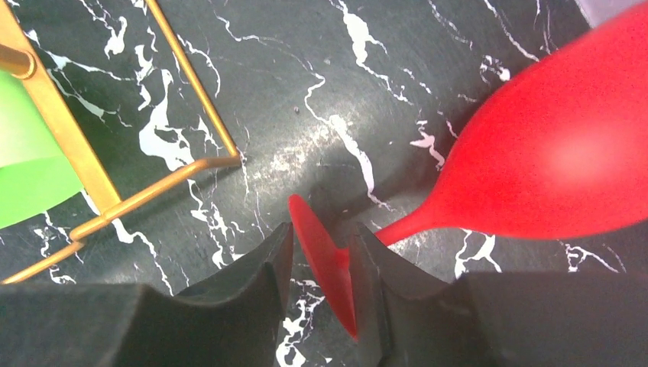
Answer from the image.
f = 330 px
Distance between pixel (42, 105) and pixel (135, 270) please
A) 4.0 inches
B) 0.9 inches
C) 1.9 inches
A
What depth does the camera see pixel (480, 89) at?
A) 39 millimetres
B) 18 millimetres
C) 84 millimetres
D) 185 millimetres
D
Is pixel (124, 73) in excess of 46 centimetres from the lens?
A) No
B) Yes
A
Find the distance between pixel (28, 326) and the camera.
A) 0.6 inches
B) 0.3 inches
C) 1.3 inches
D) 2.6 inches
C
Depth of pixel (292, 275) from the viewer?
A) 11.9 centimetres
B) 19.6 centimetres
B
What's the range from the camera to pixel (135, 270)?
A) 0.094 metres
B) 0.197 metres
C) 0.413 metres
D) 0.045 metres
B
